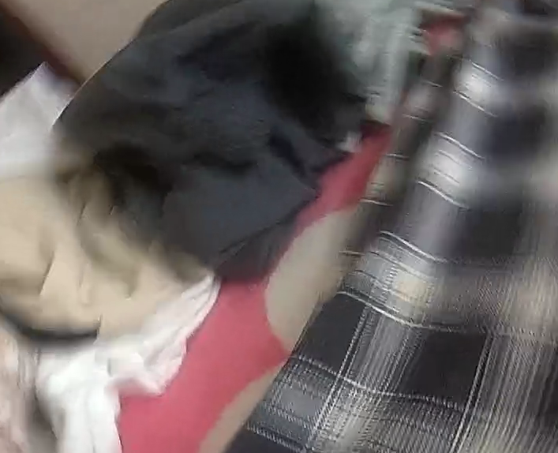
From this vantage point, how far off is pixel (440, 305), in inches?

About 9.5 in.

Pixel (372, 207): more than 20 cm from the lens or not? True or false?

true

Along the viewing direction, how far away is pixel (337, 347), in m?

I'd estimate 0.251 m.

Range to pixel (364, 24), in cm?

37.1 cm, roughly.

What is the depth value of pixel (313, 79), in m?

The depth is 0.315 m.

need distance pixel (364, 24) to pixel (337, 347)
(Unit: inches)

roughly 8.8 in

